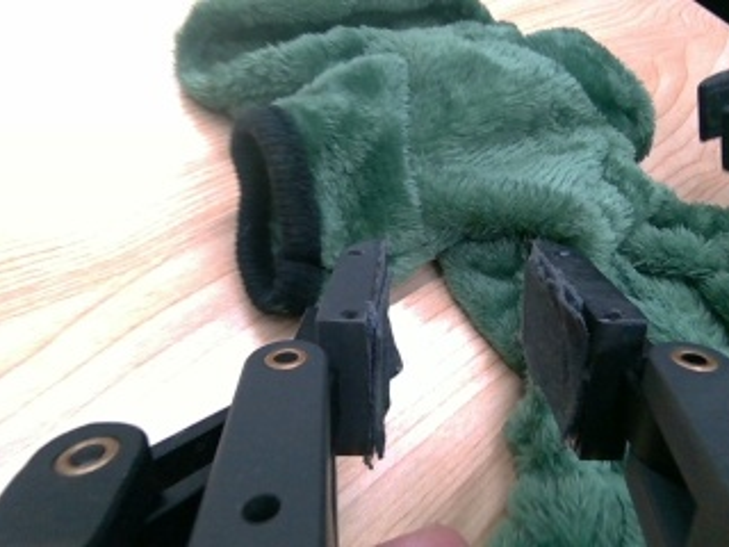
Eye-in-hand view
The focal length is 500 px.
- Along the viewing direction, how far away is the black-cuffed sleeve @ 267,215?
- 5.2 inches.
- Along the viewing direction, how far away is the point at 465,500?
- 4.6 inches.
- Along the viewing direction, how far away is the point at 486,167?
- 5.5 inches.
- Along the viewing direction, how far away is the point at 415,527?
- 4.4 inches.
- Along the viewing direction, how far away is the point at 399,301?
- 5.7 inches.
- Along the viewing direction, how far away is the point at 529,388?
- 5.1 inches.
